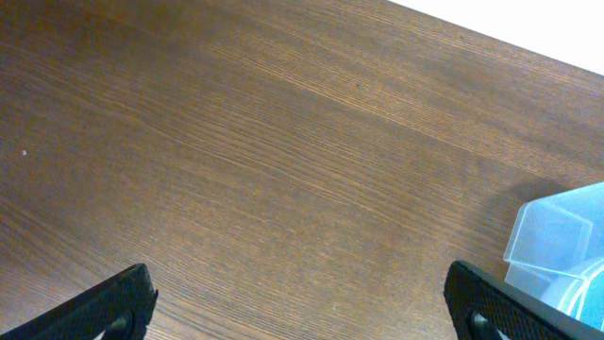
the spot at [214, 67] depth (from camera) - 33.8 centimeters
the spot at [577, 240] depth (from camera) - 30.9 centimeters
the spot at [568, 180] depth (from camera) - 32.3 centimeters
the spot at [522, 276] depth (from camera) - 29.9 centimeters
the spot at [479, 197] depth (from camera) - 31.7 centimeters
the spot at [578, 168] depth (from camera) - 32.6 centimeters
